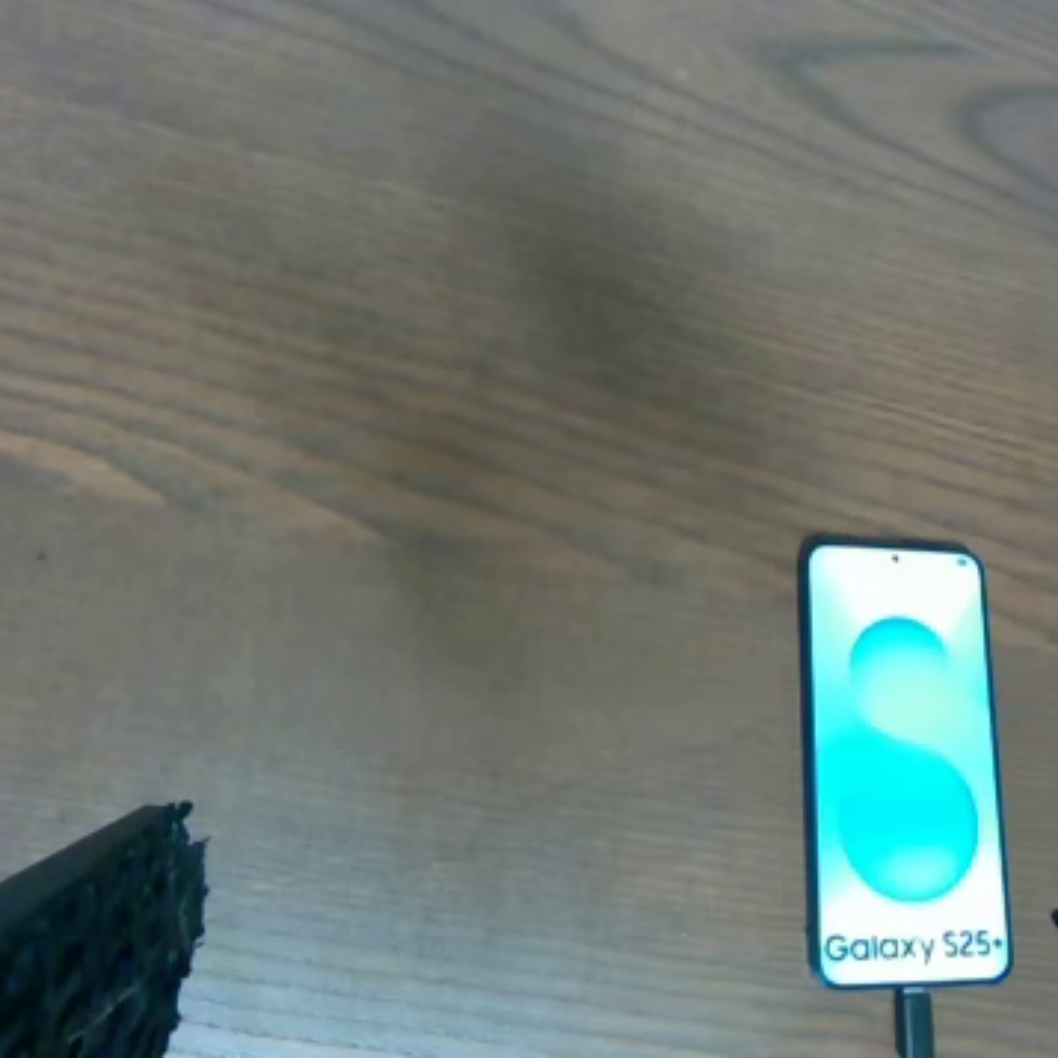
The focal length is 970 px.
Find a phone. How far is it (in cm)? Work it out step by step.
Pixel: (908, 866)
Opposite edges: (901, 541), (910, 986)
Span in pixels = √((910 − 901)² + (986 − 541)²) = 445 px
Real span ≈ 16.0 cm
Depth = focal length × real span / span in pixels = 970 × 16.0 / 445 = 34.9 cm
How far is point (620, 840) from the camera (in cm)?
32.9
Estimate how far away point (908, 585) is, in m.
0.37
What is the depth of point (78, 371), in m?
0.33
